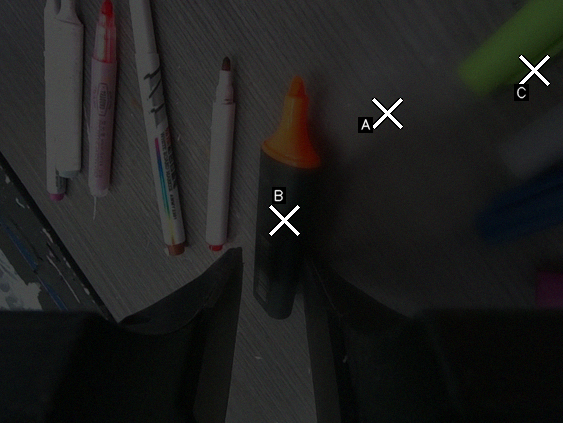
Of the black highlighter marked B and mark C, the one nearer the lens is mark C.
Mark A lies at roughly 11 centimetres from the camera.
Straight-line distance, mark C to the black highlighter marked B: 8 centimetres.
